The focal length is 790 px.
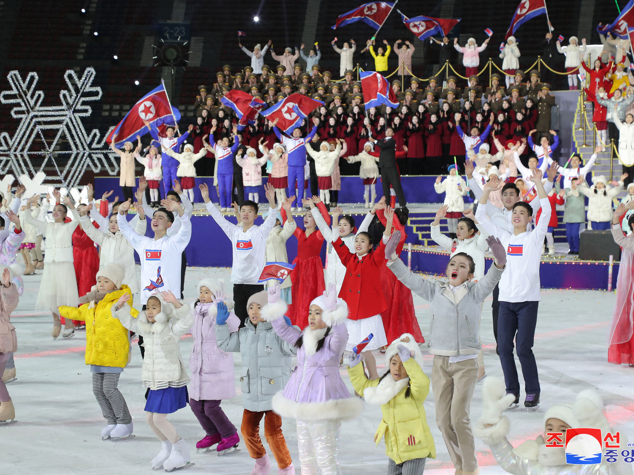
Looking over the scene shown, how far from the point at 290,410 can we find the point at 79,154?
2041cm

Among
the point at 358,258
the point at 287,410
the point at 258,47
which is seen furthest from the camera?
the point at 258,47

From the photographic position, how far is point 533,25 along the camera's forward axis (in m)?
31.4

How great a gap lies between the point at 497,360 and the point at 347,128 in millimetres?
11661

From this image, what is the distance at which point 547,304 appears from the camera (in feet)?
41.8

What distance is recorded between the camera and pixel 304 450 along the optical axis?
16.3 feet

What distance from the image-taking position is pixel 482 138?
1870cm

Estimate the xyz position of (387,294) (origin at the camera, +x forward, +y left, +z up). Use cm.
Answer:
(822, -73, -59)

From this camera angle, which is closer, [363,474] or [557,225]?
[363,474]

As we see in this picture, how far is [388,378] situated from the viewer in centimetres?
472

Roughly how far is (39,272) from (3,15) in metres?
20.1

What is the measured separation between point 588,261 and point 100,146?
11.6m

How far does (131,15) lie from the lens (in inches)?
1355

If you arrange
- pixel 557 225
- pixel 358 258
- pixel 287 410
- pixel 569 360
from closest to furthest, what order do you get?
pixel 287 410 < pixel 358 258 < pixel 569 360 < pixel 557 225

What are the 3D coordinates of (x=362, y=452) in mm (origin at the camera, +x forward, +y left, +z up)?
(5881, -338, -1603)

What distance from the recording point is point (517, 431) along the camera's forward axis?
6.28 metres

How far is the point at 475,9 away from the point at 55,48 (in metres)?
17.4

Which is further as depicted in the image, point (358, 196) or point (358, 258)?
point (358, 196)

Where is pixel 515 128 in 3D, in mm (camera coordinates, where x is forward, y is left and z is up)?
(18675, -4702, 2571)

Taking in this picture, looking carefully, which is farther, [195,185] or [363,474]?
[195,185]

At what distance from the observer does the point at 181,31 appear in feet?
84.7

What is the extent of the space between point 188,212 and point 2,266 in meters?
1.96

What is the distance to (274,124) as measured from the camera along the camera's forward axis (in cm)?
1805
